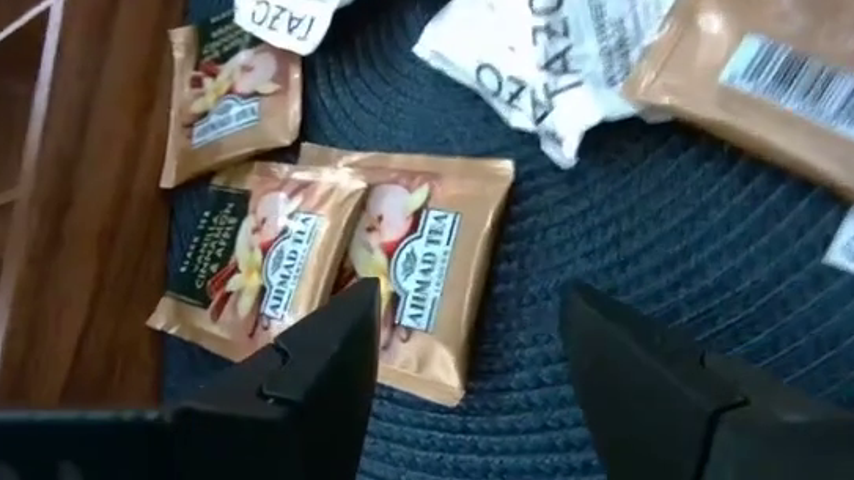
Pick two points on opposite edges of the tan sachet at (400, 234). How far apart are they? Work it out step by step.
Actual size ≈ 6.7 cm
Endpoints: (389, 384), (407, 154)
Apparent size = √((407 − 389)² + (384 − 154)²) = 231 px
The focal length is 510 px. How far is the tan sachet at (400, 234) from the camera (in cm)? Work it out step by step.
Distance from the camera = focal length × actual size / apparent size = 510 × 6.7 / 231 = 14.8 cm
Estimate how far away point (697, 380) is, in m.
0.07
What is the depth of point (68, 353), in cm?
15.6
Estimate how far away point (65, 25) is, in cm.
18.2
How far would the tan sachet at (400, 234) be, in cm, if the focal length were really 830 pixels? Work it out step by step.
Distance from the camera = focal length × actual size / apparent size = 830 × 6.7 / 231 = 24.1 cm
